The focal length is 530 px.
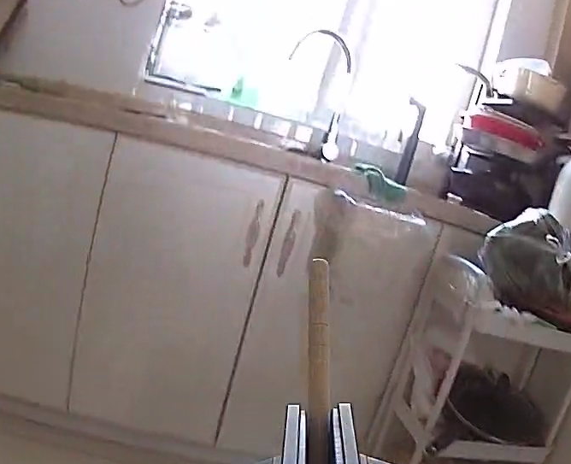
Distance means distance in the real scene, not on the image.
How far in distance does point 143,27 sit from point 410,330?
1.173m

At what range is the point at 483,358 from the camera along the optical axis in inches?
46.18

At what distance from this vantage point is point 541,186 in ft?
4.692

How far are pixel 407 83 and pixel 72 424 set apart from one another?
1428mm

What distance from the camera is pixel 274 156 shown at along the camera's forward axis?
3.569 feet

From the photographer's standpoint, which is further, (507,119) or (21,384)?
(507,119)

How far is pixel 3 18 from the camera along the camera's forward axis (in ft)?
4.504

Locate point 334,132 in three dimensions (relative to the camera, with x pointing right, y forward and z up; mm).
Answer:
(140, 1500, 290)

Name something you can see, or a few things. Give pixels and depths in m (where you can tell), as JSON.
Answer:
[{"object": "wooden chopstick", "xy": [317, 331]}, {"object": "white trolley", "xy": [515, 328], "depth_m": 0.928}]

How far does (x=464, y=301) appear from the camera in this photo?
967 mm

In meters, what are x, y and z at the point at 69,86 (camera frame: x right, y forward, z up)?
(-0.646, 1.449, 0.447)

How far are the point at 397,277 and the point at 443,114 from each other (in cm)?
86.1

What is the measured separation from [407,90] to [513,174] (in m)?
0.453

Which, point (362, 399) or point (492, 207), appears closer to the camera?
point (362, 399)

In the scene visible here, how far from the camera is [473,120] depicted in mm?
1427

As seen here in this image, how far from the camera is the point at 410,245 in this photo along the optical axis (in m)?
1.012

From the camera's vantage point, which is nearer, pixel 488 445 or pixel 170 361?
pixel 488 445

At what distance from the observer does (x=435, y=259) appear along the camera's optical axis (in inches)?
45.43
